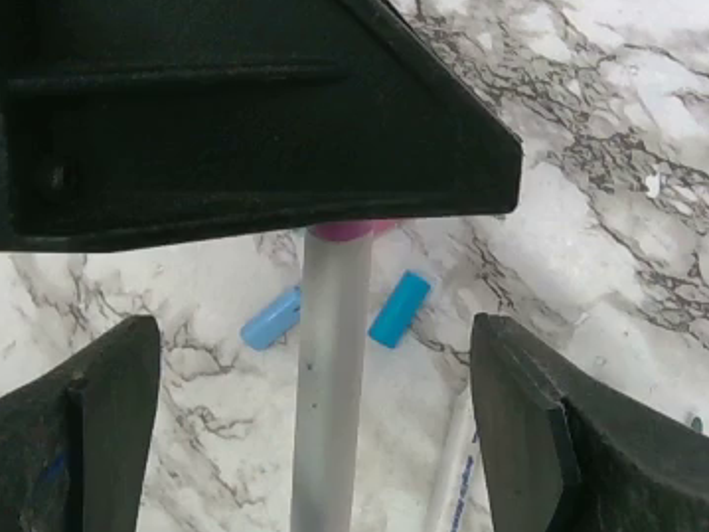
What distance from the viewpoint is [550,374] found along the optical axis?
11.0cm

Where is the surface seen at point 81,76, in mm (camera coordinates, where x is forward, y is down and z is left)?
(103, -25, 36)

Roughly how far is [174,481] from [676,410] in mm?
204

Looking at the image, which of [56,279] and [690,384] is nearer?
[690,384]

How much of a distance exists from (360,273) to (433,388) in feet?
0.57

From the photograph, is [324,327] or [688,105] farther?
[688,105]

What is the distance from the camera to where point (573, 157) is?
11.89 inches

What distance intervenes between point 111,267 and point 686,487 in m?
0.32

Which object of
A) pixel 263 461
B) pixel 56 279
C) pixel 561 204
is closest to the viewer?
pixel 561 204

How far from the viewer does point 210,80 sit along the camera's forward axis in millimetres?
110

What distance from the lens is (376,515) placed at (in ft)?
1.02

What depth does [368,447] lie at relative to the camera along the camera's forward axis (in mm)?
313

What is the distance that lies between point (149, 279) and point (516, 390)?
10.38 inches

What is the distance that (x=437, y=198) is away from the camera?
0.415 feet

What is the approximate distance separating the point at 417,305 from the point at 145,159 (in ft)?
0.67

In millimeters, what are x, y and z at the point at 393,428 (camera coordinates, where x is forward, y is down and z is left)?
(311, 64, -16)

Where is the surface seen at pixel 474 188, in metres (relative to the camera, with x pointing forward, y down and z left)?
(0.127, -0.013, -0.020)

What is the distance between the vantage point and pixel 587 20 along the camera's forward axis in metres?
0.31

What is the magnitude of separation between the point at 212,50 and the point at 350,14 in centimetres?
2.1

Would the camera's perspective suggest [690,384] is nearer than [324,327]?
No

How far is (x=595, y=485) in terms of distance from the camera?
8.1 cm

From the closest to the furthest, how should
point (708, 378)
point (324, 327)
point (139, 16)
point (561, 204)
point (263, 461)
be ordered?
point (139, 16) → point (324, 327) → point (708, 378) → point (561, 204) → point (263, 461)

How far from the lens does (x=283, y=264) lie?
1.091 feet
